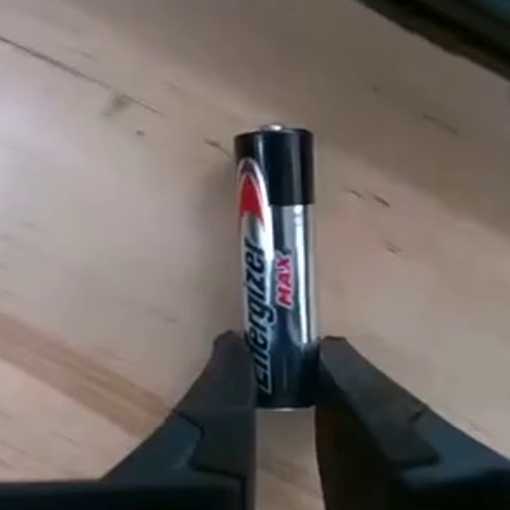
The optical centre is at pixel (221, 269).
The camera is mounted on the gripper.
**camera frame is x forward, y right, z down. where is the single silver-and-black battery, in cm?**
(8.7, 0.7, -0.4)

